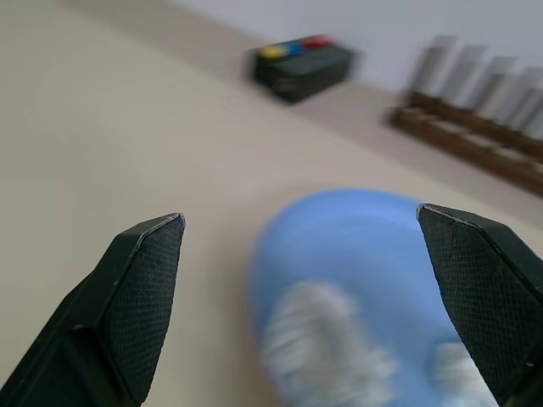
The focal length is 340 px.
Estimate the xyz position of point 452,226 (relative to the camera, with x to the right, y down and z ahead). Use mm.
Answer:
(46, 7, 83)

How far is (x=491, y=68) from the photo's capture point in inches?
17.94

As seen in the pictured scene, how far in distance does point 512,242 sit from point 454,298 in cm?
2.1

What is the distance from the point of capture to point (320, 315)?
0.561ft

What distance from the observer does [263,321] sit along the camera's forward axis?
16.2 cm

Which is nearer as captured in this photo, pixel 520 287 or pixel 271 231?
pixel 520 287

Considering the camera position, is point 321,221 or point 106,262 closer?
point 106,262

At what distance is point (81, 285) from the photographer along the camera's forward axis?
6.3cm

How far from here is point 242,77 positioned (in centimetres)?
45.2

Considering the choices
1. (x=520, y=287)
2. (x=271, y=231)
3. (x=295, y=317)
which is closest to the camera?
(x=520, y=287)

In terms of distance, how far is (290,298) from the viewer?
0.179 meters

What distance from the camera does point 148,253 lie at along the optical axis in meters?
0.074

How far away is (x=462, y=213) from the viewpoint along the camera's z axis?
0.087m

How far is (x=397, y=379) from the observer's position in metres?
0.163

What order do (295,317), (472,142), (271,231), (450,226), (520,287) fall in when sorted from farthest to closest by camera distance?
1. (472,142)
2. (271,231)
3. (295,317)
4. (450,226)
5. (520,287)

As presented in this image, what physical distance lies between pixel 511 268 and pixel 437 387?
13.5cm

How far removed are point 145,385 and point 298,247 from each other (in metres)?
0.156

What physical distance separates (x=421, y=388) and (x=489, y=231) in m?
0.127

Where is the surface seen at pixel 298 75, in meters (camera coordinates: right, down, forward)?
(0.037, -0.156, 0.416)

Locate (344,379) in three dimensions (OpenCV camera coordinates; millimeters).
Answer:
(34, 82, 152)

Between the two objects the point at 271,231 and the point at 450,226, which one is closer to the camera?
the point at 450,226

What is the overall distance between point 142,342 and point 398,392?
14.0cm

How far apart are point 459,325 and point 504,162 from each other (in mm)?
402
